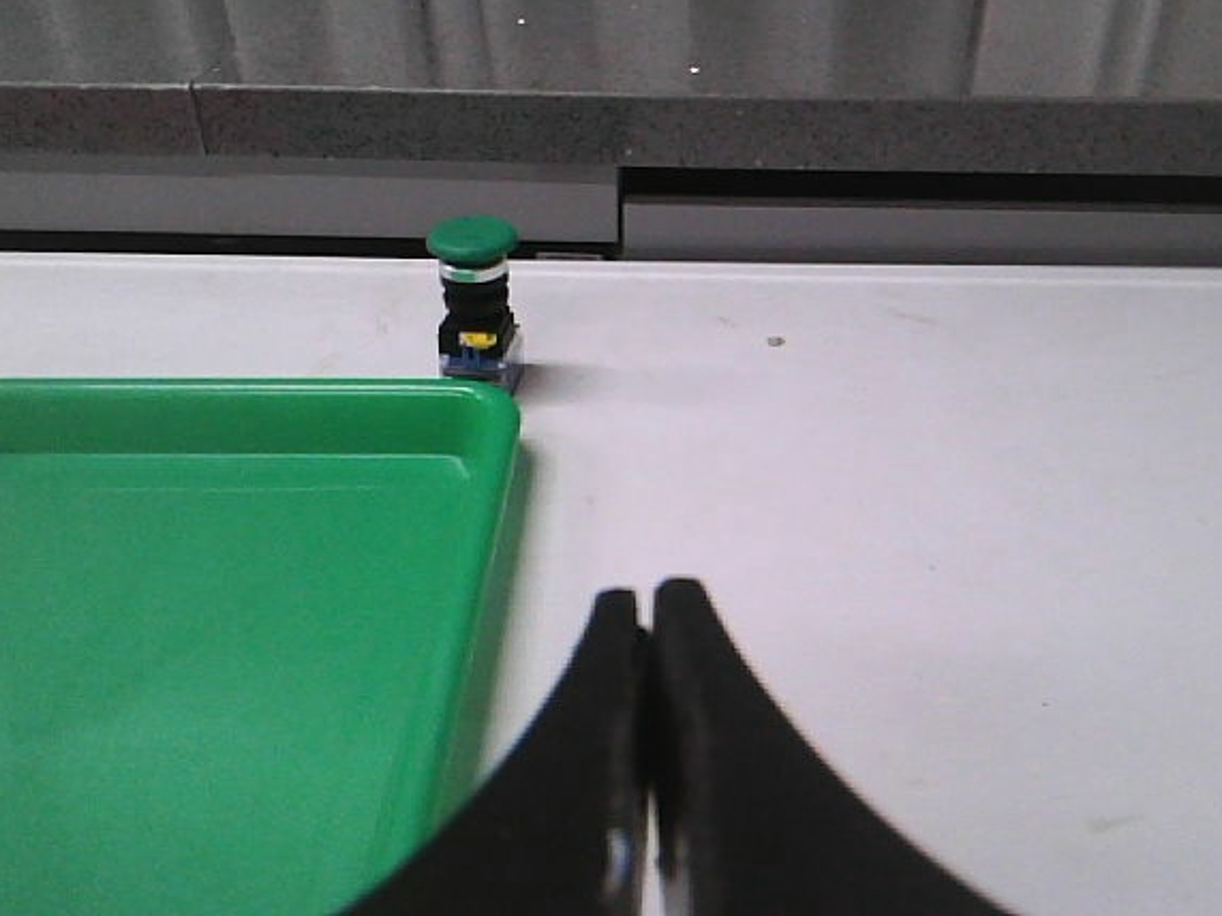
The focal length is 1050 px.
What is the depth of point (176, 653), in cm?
34.0
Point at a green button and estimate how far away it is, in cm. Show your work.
Pixel: (465, 240)
Opposite edges: (426, 241), (516, 241)
Size in pixels = 516 - 426 = 90 px
Actual size ≈ 3.7 cm
Distance = focal length * actual size / size in pixels = 1050 * 3.7 / 90 = 43.2 cm
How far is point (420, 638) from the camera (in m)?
0.346
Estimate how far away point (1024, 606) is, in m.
0.361
